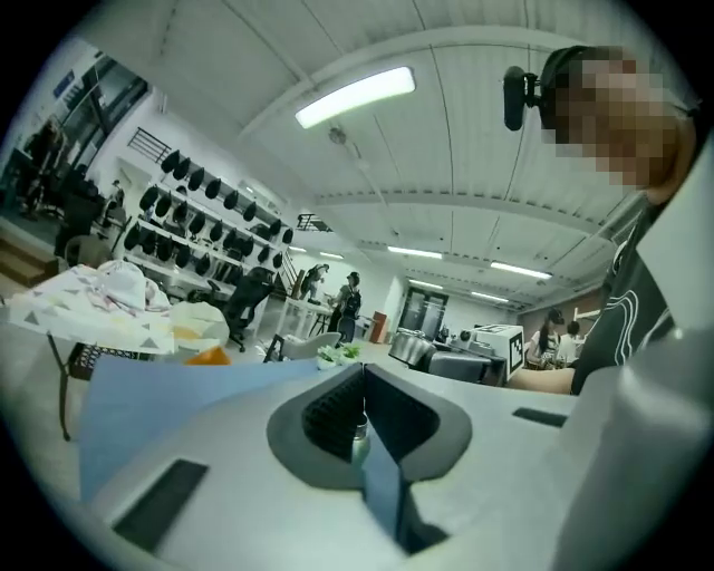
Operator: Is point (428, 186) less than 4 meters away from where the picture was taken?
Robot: Yes
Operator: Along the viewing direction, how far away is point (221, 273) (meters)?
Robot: 3.62 meters
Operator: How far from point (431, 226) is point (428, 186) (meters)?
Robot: 1.07 meters
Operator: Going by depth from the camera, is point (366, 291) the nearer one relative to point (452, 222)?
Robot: No
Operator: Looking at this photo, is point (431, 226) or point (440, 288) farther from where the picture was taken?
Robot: Point (440, 288)
